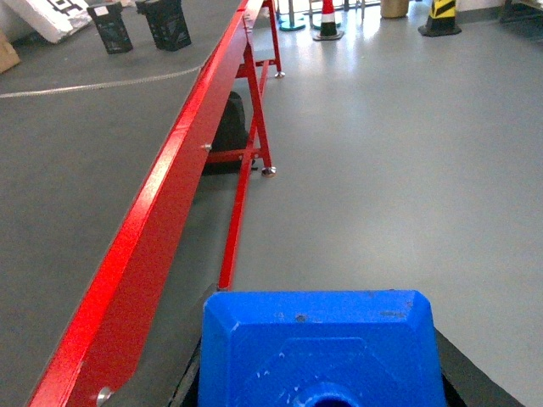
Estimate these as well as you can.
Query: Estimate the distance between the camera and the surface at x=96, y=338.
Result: 32.9 cm.
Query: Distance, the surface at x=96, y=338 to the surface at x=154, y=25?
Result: 95.7 cm.
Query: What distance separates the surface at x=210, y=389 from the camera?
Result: 6.2 cm.
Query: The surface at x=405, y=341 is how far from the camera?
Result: 6.1 cm.
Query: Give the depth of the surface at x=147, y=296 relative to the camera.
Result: 41.9 cm.
